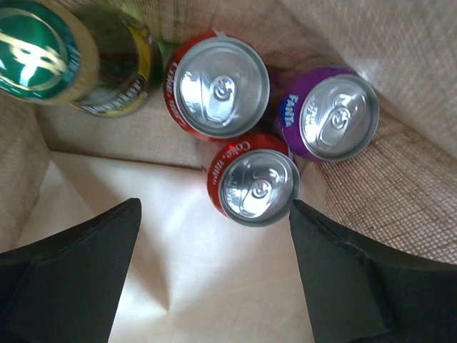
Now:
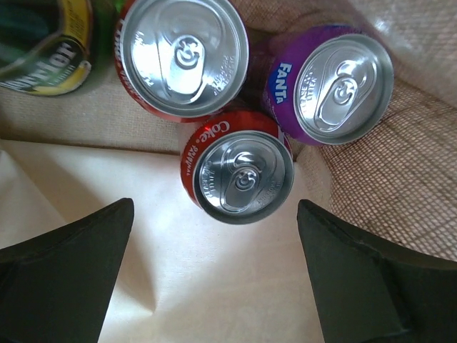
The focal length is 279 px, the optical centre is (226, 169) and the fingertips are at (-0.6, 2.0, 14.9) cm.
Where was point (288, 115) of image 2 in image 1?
[295, 136]
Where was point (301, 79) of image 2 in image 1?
[306, 108]
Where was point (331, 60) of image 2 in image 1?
[330, 94]
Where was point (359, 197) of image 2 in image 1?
[345, 197]
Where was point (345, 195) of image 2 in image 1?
[334, 196]
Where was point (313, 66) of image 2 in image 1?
[315, 98]
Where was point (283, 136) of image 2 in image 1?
[291, 154]
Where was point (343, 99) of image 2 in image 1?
[339, 125]
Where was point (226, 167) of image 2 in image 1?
[246, 179]
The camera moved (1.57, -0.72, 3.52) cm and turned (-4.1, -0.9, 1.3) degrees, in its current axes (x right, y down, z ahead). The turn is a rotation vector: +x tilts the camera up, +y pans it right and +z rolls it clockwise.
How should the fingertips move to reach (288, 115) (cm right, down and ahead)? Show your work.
In image 1: (295, 136)
Lens distortion: small, but the shift is too small to rely on once the turn is undone
Depth by eye ≈ 14.8 cm
Right of the camera = (x − centre x) × depth ÷ focal length = (288 − 226) × 14.8 ÷ 279 = 3.3 cm
Down from the camera = (y − centre y) × depth ÷ focal length = (115 − 169) × 14.8 ÷ 279 = -2.9 cm
Offset = (right, down, depth) − fingertips = (3.3, -2.9, 14.8) − (-0.6, 2.0, 14.9) = (3.9, -4.9, -0.1) cm
Would the fingertips close on that exact spot? no
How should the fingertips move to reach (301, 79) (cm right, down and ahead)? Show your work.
In image 1: (306, 108)
Lens distortion: small, but the shift is too small to rely on once the turn is undone
Depth by eye ≈ 13.8 cm
Right of the camera = (x − centre x) × depth ÷ focal length = (301 − 226) × 13.8 ÷ 279 = 3.7 cm
Down from the camera = (y − centre y) × depth ÷ focal length = (79 − 169) × 13.8 ÷ 279 = -4.5 cm
Offset = (right, down, depth) − fingertips = (3.7, -4.5, 13.8) − (-0.6, 2.0, 14.9) = (4.3, -6.5, -1.1) cm
Would the fingertips close on that exact spot? no
